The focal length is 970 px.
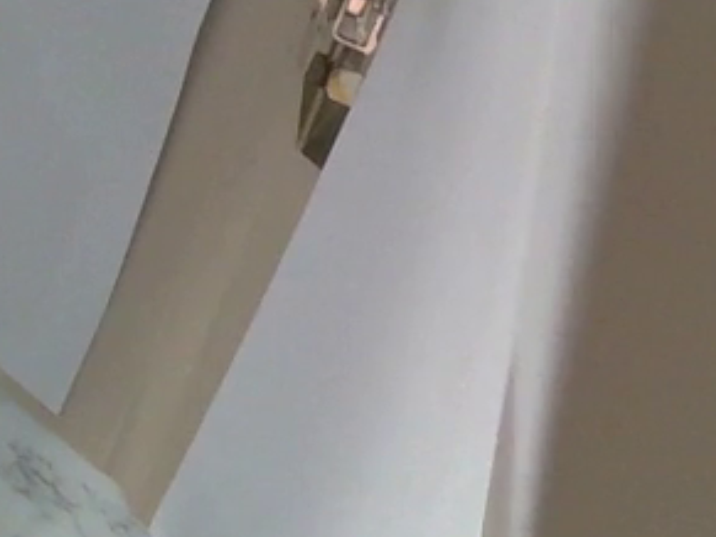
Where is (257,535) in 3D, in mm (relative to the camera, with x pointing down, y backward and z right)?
(65, -242, -24)

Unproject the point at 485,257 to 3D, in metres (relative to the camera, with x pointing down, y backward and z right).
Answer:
(-0.002, -0.204, 0.027)

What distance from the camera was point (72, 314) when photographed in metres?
0.283

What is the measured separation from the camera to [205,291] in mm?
254

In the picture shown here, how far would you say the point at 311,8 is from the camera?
23.7 centimetres

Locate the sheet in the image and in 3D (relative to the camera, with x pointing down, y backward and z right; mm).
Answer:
(426,318), at (11, -214, 16)

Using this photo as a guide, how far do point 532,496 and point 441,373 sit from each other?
0.107ft

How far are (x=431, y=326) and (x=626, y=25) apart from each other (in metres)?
0.076

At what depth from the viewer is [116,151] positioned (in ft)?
0.901

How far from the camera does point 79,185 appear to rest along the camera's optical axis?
28.3 cm

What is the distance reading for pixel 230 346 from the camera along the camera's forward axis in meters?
0.249

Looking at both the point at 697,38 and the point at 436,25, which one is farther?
the point at 436,25

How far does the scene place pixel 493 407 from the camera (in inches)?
7.98

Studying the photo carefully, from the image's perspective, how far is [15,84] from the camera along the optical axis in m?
0.301

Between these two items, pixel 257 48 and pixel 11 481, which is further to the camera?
pixel 11 481

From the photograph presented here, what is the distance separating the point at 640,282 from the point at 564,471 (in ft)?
0.136

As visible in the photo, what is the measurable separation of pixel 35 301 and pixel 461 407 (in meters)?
0.144

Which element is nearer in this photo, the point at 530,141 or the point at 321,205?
the point at 530,141
